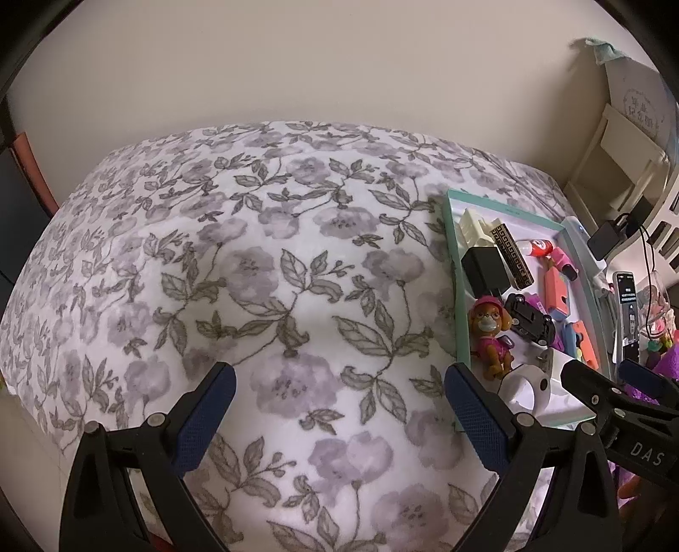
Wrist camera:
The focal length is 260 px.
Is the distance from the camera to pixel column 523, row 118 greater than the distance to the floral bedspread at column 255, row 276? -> Yep.
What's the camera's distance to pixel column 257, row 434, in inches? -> 7.3 in.
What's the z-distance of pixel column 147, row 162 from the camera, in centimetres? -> 41.1 cm.
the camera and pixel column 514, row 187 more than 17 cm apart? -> Yep.
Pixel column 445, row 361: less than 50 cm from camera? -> Yep.
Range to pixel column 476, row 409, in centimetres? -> 8.0 cm.
